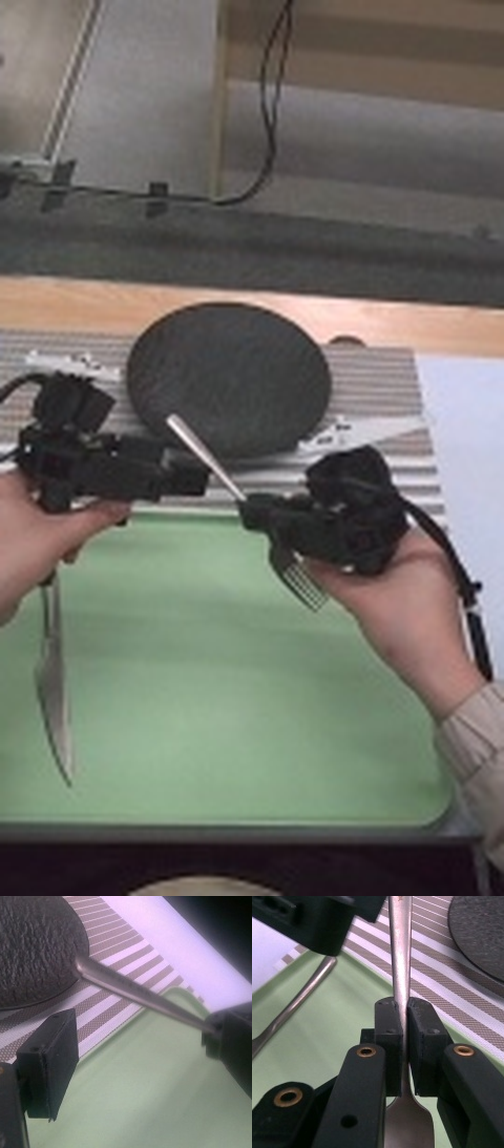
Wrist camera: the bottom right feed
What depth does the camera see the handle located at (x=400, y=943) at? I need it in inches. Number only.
3.7
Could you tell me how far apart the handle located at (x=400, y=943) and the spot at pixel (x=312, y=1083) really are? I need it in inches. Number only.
6.4
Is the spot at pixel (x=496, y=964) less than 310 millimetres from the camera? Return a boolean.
true
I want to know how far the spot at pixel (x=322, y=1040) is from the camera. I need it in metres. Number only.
0.230
